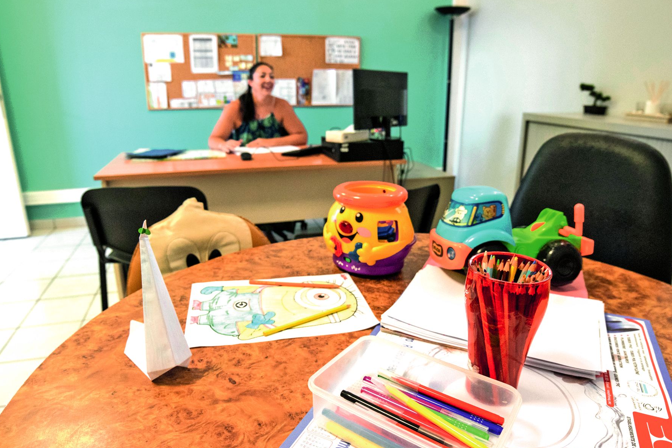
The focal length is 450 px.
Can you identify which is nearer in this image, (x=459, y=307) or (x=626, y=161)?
(x=459, y=307)

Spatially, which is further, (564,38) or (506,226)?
(564,38)

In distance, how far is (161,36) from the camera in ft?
11.7

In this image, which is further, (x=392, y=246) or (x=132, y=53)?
(x=132, y=53)

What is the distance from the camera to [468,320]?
54cm

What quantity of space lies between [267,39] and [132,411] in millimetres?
3735

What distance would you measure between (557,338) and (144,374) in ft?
1.86

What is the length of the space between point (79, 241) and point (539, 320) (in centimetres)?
364

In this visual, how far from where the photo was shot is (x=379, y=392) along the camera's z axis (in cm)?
48

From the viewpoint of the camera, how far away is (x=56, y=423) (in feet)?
1.64

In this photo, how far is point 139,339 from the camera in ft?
2.15

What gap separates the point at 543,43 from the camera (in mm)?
3056

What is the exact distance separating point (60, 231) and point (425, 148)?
3.38 metres

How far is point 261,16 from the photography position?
3735mm

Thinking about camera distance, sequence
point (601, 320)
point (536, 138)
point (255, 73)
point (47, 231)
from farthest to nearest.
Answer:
1. point (47, 231)
2. point (255, 73)
3. point (536, 138)
4. point (601, 320)

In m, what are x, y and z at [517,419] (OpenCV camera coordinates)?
(0.20, 0.22, 0.50)

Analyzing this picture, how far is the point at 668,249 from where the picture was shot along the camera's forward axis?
104cm

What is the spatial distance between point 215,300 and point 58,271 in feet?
8.37

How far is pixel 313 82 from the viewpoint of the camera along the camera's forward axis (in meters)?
3.98

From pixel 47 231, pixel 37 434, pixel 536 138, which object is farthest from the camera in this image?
pixel 47 231

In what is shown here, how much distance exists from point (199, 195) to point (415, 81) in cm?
320

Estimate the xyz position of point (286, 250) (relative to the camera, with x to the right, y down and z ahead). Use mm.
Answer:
(-116, 62, 1046)

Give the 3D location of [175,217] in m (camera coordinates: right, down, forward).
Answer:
(-0.41, -0.02, 1.13)
